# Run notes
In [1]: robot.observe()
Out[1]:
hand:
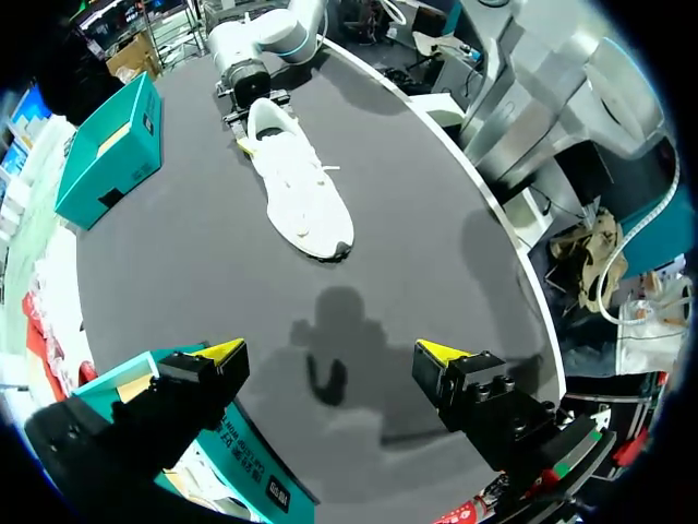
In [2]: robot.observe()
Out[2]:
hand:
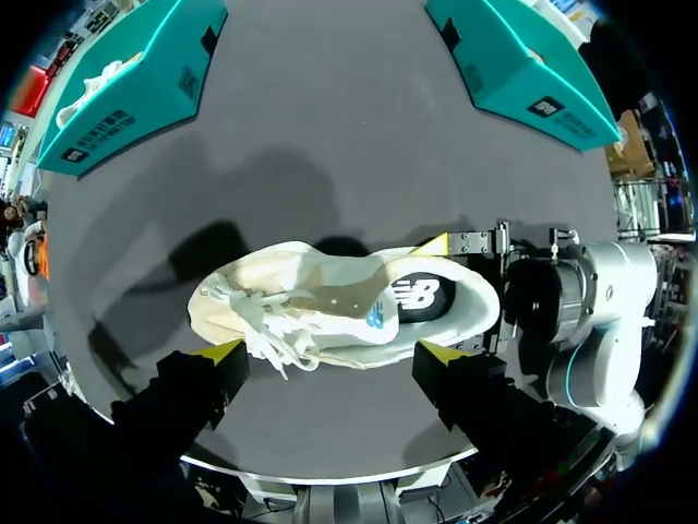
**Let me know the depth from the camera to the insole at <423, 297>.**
Depth: 214 mm.

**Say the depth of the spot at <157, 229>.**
Close to 236 mm.

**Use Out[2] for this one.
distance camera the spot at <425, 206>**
It's about 249 mm away.

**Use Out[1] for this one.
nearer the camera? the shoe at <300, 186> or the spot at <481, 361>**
The spot at <481, 361>, I think.

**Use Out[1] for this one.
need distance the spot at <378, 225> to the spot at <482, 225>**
Close to 231 mm.

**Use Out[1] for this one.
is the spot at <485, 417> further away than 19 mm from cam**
yep

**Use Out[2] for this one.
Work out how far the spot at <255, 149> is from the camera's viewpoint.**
236 mm from the camera.

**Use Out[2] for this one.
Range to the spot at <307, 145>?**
I'd estimate 238 mm.

